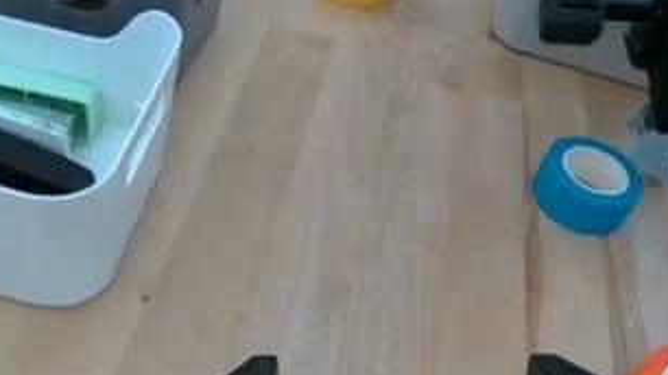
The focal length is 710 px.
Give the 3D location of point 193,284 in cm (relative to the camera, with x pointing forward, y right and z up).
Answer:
(34.5, -6.9, -4.8)

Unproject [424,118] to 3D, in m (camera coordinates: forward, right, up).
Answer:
(0.474, 0.060, 0.045)

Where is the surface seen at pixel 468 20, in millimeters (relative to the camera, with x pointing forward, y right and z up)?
(574, 106, 131)

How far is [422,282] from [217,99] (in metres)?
0.175

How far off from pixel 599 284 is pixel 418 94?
0.582 feet

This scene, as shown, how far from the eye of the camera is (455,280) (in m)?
0.380

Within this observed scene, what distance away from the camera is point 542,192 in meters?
0.431

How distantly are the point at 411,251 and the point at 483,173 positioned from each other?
0.090 meters

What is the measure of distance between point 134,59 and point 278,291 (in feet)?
0.465

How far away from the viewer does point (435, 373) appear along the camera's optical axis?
13.19 inches

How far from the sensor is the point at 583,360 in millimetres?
358

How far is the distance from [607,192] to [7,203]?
317 millimetres

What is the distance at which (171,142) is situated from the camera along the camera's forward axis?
0.412 meters

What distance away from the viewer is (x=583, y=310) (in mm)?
383

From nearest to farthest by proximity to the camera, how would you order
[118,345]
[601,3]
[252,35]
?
[118,345] < [601,3] < [252,35]

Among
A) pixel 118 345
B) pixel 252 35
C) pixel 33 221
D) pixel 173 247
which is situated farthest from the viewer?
pixel 252 35

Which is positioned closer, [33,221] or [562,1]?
[33,221]

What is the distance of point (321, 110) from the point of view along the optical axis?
18.11 inches

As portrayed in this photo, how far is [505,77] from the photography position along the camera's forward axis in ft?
1.737

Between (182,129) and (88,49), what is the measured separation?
0.071 metres

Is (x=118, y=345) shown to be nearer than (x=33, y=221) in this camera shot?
No

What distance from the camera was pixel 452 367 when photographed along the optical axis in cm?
33.9
